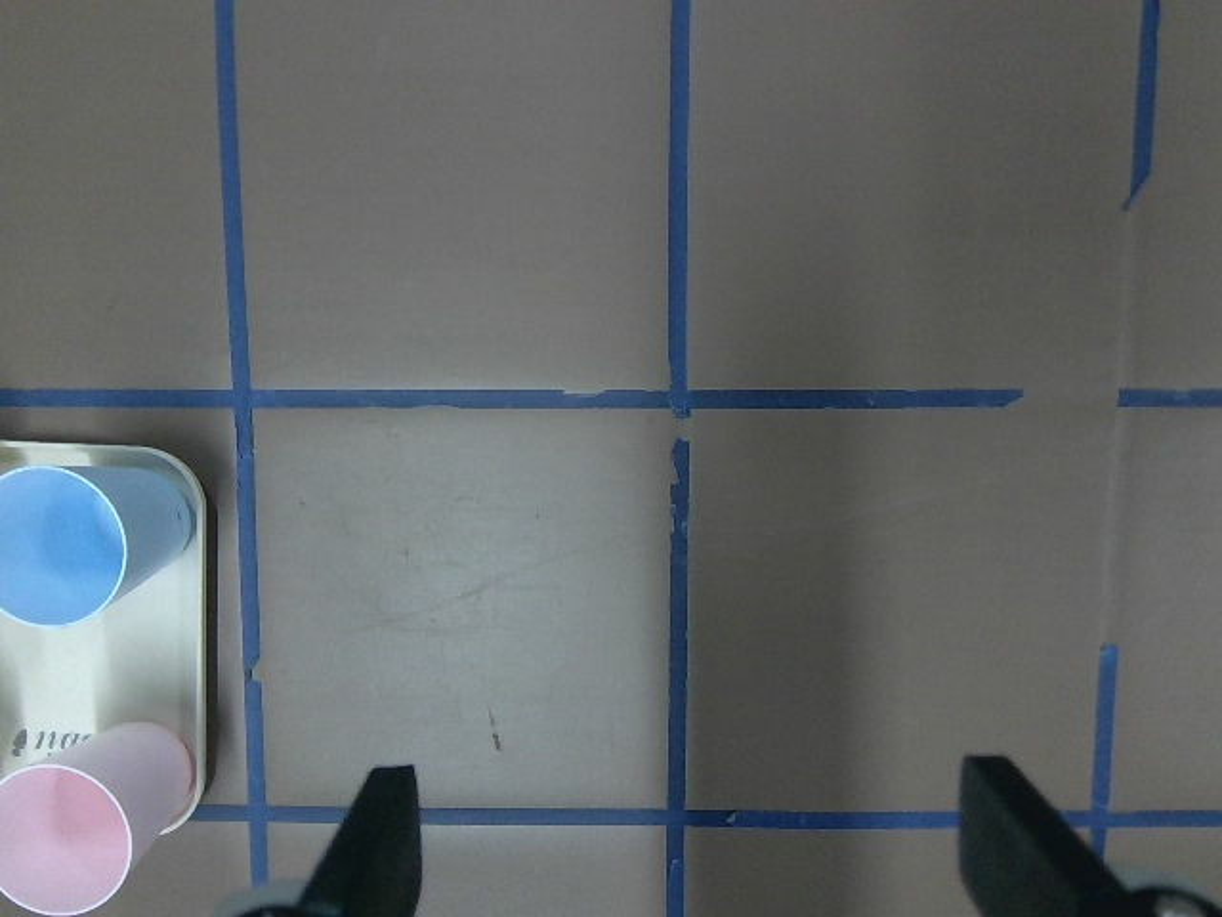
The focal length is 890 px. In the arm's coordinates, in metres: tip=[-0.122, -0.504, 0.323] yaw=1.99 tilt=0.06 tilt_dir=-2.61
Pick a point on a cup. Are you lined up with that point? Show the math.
Cup: at (86, 533)
Spot straight below the gripper: (648, 530)
Error right in the picture ≈ -0.294 m
Error up in the picture ≈ 0.009 m
Picture right, in the arm's axes = (cos(yaw), sin(yaw)) = (cos(1.99), sin(1.99)) = (-0.407, 0.913)
Picture up, in the arm's axes = (-sin(yaw), cos(yaw)) = (-0.913, -0.407)
Move = error right × picture right + error up × picture up = -0.294 × (-0.407, 0.913) + 0.009 × (-0.913, -0.407) = (0.111, -0.272) m
Target = tip + move = (-0.122, -0.504) + (0.111, -0.272) = (-0.011, -0.776) m
Length of the move = √(0.111² + (-0.272)²) = 0.294 m
Lined up (within 0.02 m)? 0.294 ≥ 0.02, so no
